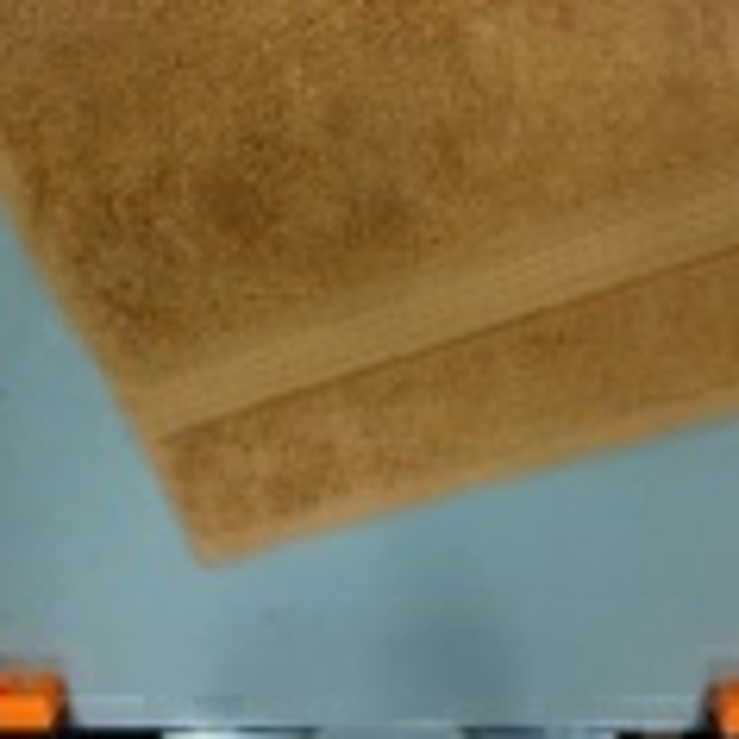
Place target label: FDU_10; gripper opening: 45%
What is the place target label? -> The place target label is FDU_10.
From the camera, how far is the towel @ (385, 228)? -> 0.306 meters
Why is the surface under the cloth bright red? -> The surface under the cloth isn't red; it is a pale blue-grey.
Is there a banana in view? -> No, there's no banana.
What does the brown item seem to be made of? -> It seems to be made of soft terry cloth.
